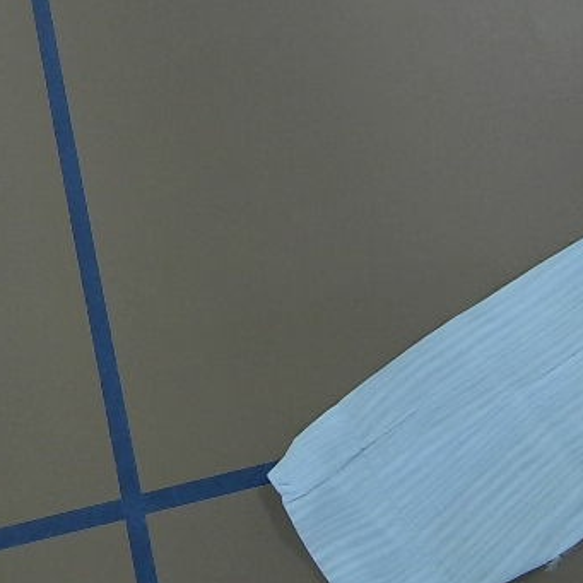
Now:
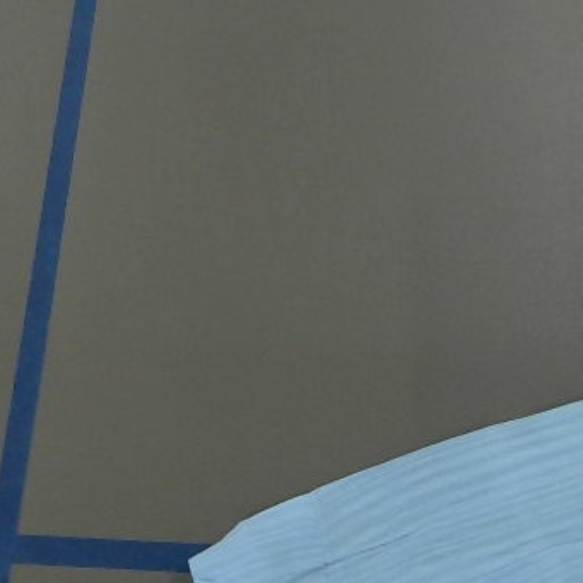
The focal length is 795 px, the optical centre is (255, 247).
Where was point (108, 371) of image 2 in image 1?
[167, 361]
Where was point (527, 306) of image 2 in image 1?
[459, 221]
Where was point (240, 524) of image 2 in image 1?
[295, 439]
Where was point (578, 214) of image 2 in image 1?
[481, 137]
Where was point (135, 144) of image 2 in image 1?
[131, 182]
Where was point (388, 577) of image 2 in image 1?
[409, 444]
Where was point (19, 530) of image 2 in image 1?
[142, 490]
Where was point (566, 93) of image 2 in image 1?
[449, 40]
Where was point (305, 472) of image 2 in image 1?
[330, 390]
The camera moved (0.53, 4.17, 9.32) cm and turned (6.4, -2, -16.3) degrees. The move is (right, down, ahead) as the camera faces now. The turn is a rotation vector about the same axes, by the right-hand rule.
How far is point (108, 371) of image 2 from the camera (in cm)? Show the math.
Match in image 1: (167, 361)
Lens distortion: small
Corrected for the turn = (167, 361) rotated by (-6.4, 2, 16.3) degrees = (152, 425)
Parallax in y = 425 - 371 = 54 px
Pixels from centre = 425 - 247 = 178 px
Depth = (focal length * move down - pixels from centre * move ahead) / parallax = (795 * 4.17 - 178 * 9.32) / 54 = (3315.15 - 1658.96) / 54 = 1656.19 / 54 = 30.7 cm
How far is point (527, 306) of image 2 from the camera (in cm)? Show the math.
Match in image 1: (459, 221)
Lens distortion: small
Corrected for the turn = (459, 221) rotated by (-6.4, 2, 16.3) degrees = (476, 372)
Parallax in y = 372 - 306 = 66 px
Pixels from centre = 372 - 247 = 125 px
Depth = (focal length * move down - pixels from centre * move ahead) / parallax = (795 * 4.17 - 125 * 9.32) / 66 = (3315.15 - 1165) / 66 = 2150.15 / 66 = 32.6 cm
